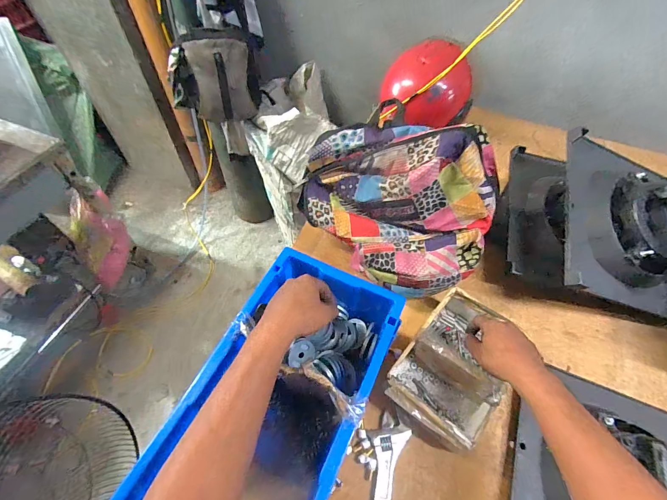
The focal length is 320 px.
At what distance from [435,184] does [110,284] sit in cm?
141.1

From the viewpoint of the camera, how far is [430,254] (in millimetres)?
587

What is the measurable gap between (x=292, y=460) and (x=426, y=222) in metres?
0.436

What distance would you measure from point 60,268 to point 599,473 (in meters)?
1.650

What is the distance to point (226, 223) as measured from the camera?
1.817 metres

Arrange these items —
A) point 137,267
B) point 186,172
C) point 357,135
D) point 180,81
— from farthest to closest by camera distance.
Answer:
point 186,172, point 137,267, point 180,81, point 357,135

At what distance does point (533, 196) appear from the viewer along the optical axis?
69.8 cm

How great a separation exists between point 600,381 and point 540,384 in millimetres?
309

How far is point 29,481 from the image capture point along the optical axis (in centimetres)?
42.6

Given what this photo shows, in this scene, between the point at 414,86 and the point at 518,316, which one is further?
the point at 414,86

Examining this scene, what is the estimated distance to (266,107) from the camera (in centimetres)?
115.7

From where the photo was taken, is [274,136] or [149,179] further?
[149,179]

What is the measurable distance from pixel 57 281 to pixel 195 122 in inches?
32.96

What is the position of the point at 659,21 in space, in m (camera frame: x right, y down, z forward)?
(0.844, -0.590, 0.840)

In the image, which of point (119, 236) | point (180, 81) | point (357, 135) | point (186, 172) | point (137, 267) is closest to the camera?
point (357, 135)

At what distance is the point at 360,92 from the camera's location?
121.3cm

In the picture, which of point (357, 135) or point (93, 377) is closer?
point (357, 135)

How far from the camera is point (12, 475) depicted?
16.12 inches

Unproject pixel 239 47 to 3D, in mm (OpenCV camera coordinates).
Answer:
(-280, -604, 969)

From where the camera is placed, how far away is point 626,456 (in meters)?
0.324

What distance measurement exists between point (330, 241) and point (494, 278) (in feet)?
1.176

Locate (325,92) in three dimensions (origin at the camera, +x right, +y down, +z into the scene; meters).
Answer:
(-0.031, -0.597, 1.230)

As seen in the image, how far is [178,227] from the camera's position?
68.59 inches
